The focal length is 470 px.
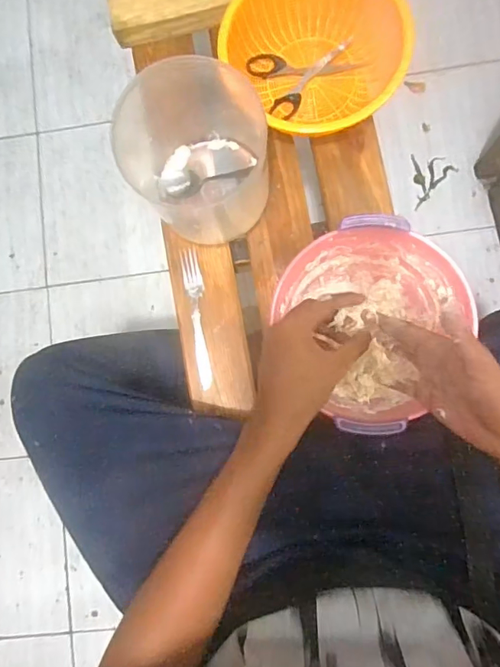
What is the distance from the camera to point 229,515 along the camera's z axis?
1.312ft

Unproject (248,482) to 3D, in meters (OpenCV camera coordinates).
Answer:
(-0.001, 0.127, 0.405)

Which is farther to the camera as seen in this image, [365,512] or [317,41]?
[317,41]

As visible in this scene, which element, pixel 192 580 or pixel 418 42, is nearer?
pixel 192 580

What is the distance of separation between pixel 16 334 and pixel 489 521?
106.2cm

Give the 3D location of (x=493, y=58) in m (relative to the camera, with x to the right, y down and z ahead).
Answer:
(0.579, -0.654, 1.127)

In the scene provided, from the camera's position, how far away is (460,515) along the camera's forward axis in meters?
0.45

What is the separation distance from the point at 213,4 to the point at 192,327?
40.9 cm

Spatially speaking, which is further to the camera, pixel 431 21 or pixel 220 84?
pixel 431 21

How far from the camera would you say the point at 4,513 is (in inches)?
42.50

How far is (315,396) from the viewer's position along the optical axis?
1.381ft

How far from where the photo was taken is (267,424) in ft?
1.36

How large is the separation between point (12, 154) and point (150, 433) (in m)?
0.99

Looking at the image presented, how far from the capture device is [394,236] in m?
0.51

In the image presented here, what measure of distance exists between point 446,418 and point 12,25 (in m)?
1.44

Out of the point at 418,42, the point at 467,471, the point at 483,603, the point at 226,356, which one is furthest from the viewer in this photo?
the point at 418,42

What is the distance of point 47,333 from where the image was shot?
1.14 m

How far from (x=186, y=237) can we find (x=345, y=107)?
26.3 cm

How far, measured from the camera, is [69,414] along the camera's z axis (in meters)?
0.53

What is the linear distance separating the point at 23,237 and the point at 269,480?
1023mm

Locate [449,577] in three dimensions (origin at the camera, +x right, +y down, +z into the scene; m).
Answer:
(0.181, 0.222, 0.430)

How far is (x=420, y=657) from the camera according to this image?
0.34 meters

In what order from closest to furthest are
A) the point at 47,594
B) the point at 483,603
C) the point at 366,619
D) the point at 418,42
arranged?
1. the point at 366,619
2. the point at 483,603
3. the point at 47,594
4. the point at 418,42
